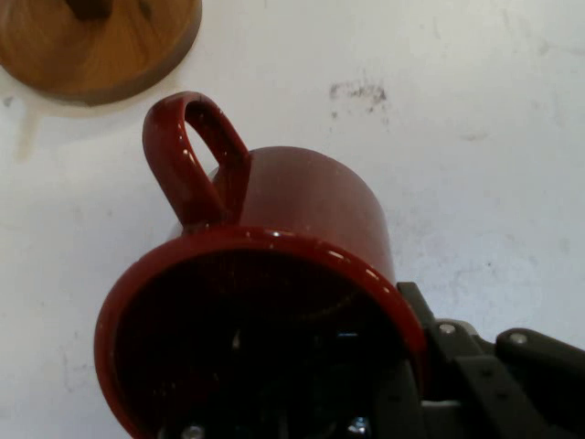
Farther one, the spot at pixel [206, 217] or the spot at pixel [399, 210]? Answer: I'd go with the spot at pixel [399, 210].
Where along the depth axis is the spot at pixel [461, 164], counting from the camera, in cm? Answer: Somewhere near 30.9 cm.
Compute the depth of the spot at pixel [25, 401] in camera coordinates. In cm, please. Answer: Around 30.1 cm.
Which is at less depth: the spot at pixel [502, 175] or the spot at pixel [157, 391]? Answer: The spot at pixel [157, 391], by the look of it.
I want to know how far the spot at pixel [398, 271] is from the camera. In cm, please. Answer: 29.4 cm, roughly.
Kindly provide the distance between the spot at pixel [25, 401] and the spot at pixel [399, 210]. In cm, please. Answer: Looks like 22.8 cm.
